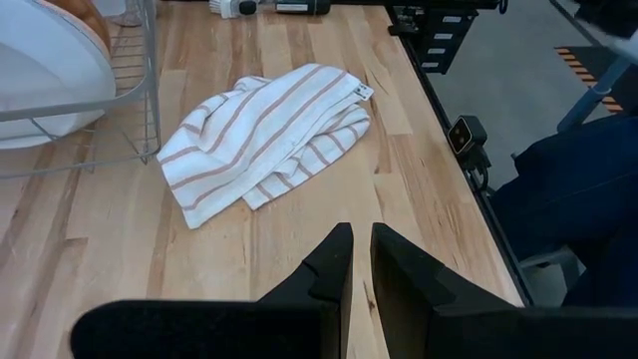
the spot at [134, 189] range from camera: 41 centimeters
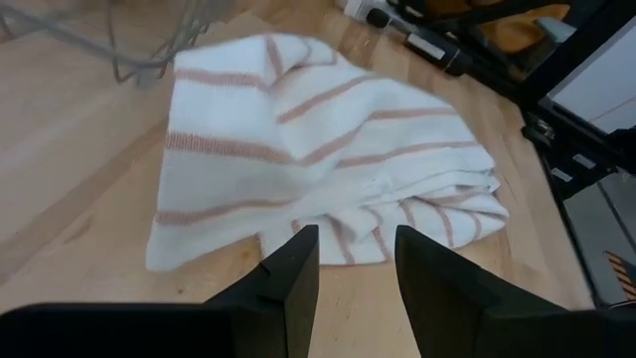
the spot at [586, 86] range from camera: 281 centimeters
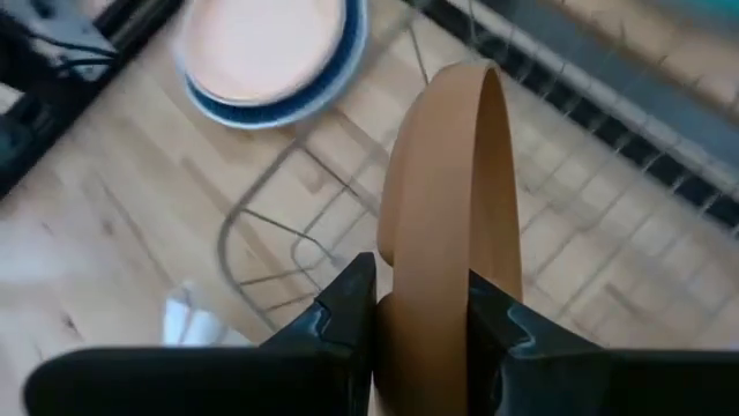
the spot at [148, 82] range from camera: 48 centimeters
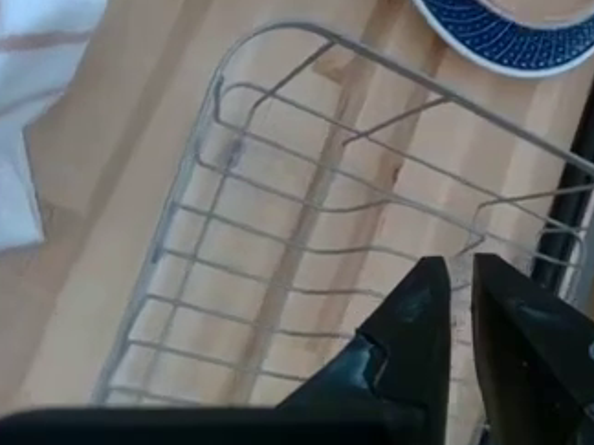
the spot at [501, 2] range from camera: 38 centimeters
